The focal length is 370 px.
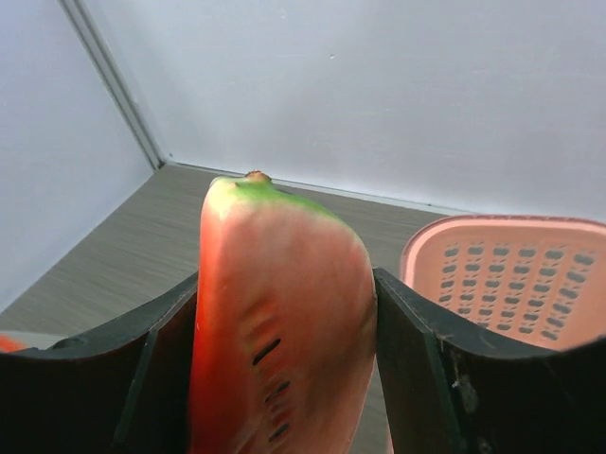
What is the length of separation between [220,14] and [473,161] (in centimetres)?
44.8

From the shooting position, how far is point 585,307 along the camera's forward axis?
35.0cm

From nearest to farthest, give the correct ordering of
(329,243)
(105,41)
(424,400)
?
(424,400)
(329,243)
(105,41)

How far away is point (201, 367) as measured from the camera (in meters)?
0.095

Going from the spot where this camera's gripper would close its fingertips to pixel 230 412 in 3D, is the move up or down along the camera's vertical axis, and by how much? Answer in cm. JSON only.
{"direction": "down", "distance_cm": 3.1}

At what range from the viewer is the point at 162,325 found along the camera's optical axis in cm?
8.9

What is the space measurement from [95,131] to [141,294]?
399 mm

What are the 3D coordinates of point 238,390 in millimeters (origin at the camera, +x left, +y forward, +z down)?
(16, 98, 42)

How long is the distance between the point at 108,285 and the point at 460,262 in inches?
21.54

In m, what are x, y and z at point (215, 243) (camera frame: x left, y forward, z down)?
(0.021, 0.094, 0.003)

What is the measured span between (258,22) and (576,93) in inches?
17.07

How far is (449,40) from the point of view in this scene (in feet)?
1.498

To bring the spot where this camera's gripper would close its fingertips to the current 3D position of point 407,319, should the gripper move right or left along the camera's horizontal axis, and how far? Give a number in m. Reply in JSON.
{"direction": "right", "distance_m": 0.031}

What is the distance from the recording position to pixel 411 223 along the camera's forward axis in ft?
1.954

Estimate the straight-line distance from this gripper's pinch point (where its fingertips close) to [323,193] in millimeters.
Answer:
554

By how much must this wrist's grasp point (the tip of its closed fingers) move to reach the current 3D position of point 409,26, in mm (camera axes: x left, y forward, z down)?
(-143, 316, -277)

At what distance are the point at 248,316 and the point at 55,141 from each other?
0.785 meters

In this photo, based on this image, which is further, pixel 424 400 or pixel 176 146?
pixel 176 146

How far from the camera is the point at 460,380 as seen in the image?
6.6 cm

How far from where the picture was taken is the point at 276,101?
0.639 meters

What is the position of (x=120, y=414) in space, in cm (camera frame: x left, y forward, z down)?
(3.3, 6.9, 3.4)

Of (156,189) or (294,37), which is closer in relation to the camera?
(294,37)

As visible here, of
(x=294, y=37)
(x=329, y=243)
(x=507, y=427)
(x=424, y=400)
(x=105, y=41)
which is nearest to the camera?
(x=507, y=427)

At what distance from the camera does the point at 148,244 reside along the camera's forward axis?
67.8 centimetres

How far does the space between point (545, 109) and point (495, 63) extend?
86 mm

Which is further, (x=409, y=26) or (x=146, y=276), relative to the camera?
(x=146, y=276)

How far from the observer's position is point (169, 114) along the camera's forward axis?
793 mm
